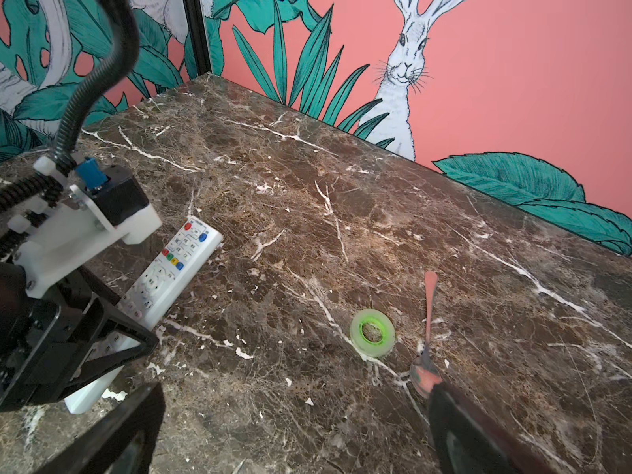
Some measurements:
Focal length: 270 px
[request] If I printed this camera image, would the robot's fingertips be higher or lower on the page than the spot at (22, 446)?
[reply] Higher.
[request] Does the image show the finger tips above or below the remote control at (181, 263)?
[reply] Below.
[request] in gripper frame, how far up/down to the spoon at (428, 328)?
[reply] Down: 14.2 cm.
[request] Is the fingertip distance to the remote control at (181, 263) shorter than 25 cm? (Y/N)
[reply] Y.
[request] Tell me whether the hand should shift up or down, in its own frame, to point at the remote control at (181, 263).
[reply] Down.
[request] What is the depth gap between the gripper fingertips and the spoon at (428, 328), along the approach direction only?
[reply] Approx. 18.2 cm.
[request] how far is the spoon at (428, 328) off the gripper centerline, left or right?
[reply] Right: 16.6 cm.
